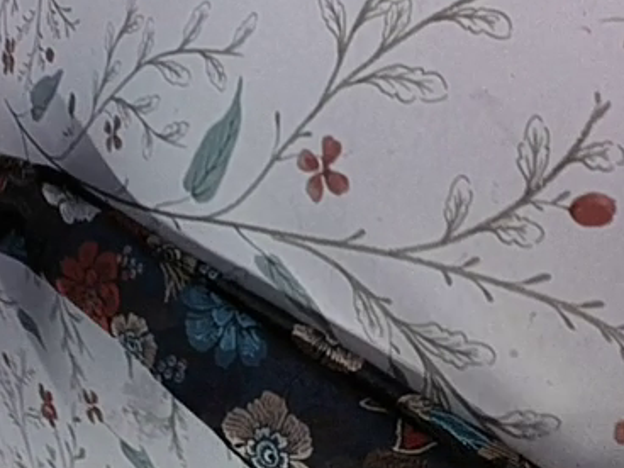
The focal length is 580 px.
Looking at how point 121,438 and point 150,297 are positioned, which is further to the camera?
point 121,438

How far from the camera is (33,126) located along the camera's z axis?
22.0cm

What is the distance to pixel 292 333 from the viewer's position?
12.8cm

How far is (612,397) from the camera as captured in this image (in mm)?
88

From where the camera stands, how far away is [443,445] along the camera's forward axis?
0.336 ft

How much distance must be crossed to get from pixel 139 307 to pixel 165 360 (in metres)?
0.017

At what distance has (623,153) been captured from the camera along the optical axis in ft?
0.277

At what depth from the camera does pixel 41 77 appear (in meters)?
0.213

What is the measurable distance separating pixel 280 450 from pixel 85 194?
0.112 m

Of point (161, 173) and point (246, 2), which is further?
point (161, 173)

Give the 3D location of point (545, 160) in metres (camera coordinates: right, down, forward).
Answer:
(0.040, -0.012, 0.093)

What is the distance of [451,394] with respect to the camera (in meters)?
0.108

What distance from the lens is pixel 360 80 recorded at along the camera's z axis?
11.6 centimetres

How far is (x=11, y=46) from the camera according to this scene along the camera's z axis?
235mm

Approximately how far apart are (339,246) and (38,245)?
111 millimetres

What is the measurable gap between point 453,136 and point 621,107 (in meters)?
0.032

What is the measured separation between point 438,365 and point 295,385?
0.031 metres

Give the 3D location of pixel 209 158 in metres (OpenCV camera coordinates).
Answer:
(-0.027, -0.020, 0.148)

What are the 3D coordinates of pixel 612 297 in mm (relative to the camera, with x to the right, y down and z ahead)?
(50, 11, 87)

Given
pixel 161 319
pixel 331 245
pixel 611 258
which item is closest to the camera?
pixel 611 258

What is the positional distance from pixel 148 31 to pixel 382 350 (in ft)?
0.377

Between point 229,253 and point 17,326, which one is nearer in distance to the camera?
point 229,253

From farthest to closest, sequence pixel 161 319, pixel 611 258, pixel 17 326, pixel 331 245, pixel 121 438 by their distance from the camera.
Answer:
pixel 17 326
pixel 121 438
pixel 161 319
pixel 331 245
pixel 611 258
